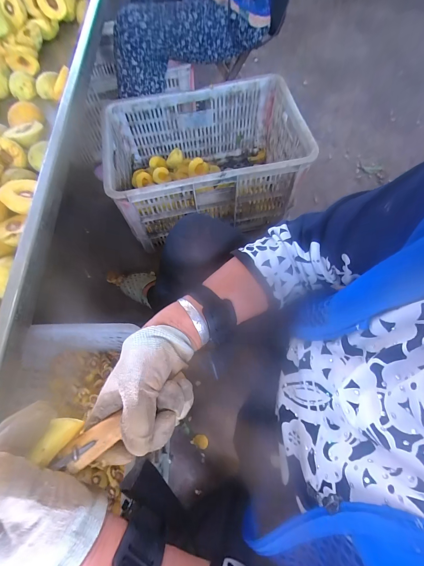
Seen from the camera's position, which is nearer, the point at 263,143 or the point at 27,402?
the point at 27,402

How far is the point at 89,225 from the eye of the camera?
0.872m

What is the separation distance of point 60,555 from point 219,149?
0.970 metres

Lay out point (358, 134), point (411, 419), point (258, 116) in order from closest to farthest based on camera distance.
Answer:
point (411, 419), point (258, 116), point (358, 134)

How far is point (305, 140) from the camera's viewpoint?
2.009 feet

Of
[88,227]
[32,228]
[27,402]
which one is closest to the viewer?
[32,228]

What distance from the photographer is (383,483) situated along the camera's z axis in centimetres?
15.3

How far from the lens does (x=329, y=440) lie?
0.727 feet

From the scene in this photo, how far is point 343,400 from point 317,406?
5.3cm

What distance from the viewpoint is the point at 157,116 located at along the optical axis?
74.8 centimetres

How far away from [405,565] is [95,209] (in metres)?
0.970

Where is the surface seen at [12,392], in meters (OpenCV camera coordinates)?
(-0.474, 0.260, 0.600)

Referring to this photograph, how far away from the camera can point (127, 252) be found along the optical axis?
35.25 inches

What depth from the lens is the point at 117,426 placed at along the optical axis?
0.708ft

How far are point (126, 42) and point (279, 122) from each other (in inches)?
17.53

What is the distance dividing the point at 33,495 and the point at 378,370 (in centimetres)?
24.0

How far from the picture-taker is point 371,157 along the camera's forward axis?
0.950 meters

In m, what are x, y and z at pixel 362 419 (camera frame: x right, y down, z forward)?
(0.110, 0.099, 0.185)

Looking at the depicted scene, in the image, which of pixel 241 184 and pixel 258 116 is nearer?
pixel 241 184

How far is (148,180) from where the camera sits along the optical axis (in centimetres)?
79.5

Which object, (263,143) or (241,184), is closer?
(241,184)

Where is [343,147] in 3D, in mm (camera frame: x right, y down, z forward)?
(478, -492, 918)

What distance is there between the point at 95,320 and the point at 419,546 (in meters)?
0.874
